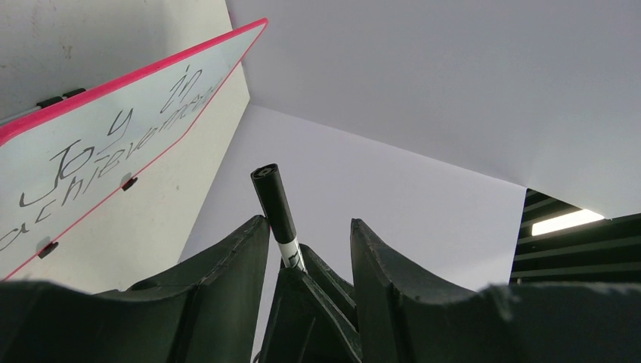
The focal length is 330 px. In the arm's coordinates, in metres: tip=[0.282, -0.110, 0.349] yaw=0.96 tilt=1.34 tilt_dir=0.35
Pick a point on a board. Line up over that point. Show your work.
Board: pixel (78, 147)
Spot straight below the gripper: (286, 216)
Gap right in the picture ≈ 0.004 m
Gap up in the picture ≈ -0.096 m, ignoring height (the point only appears above the landing spot because of the viewpoint)
Picture right, in the arm's axes = (cos(yaw), sin(yaw)) = (cos(0.96), sin(0.96)) = (0.574, 0.819)
Picture up, in the arm's axes = (-sin(yaw), cos(yaw)) = (-0.819, 0.574)
Move = gap right × picture right + gap up × picture up = 0.004 × (0.574, 0.819) + (-0.096) × (-0.819, 0.574) = (0.081, -0.052) m
Target = tip + move = (0.282, -0.110) + (0.081, -0.052) = (0.363, -0.162) m
Distance to move = √(0.081² + (-0.052)²) = 0.096 m
Already lined up (within 0.02 m)? 0.096 ≥ 0.02, so no
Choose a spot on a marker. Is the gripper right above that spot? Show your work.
Marker: pixel (265, 175)
Spot straight below the gripper: (286, 216)
Gap right in the picture ≈ 0.015 m, ignoring height (the point only appears left of the landing spot because of the viewpoint)
Gap up in the picture ≈ 0.014 m
Picture right, in the arm's axes = (cos(yaw), sin(yaw)) = (cos(0.96), sin(0.96)) = (0.574, 0.819)
Picture up, in the arm's axes = (-sin(yaw), cos(yaw)) = (-0.819, 0.574)
Move = gap right × picture right + gap up × picture up = 0.015 × (0.574, 0.819) + 0.014 × (-0.819, 0.574) = (-0.003, 0.020) m
Target = tip + move = (0.282, -0.110) + (-0.003, 0.020) = (0.279, -0.090) m
Distance to move = √((-0.003)² + 0.020²) = 0.02022 m
Lined up (within 0.02 m)? 0.02022 ≥ 0.02, so no
